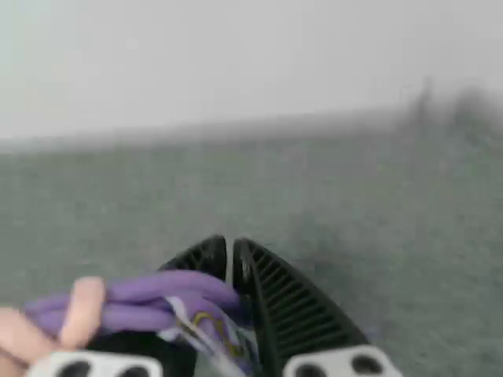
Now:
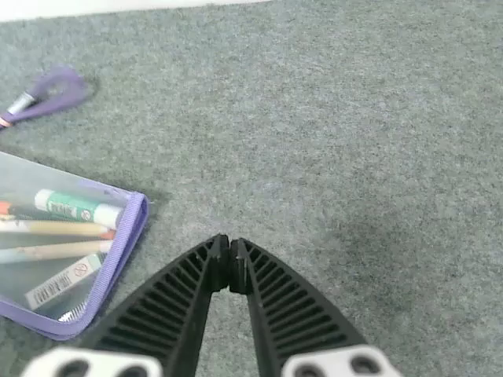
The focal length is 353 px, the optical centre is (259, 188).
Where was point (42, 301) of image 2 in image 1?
out of view
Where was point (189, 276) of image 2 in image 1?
on the gripper
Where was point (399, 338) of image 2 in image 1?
out of view
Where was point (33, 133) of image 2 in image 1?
out of view
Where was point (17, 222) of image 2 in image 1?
out of view
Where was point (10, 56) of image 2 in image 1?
out of view
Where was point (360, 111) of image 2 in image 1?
hidden
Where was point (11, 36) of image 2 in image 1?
out of view
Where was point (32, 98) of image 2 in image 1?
out of view
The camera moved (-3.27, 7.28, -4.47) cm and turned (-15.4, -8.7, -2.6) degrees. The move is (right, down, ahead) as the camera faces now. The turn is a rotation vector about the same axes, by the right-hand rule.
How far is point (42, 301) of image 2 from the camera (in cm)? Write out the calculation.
In image 1: out of view, so can't triangulate
Depth by eye ≈ 28.2 cm
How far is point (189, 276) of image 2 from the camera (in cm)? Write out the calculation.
In image 1: it moves with the camera, so can't triangulate
Depth by eye ≈ 10.5 cm
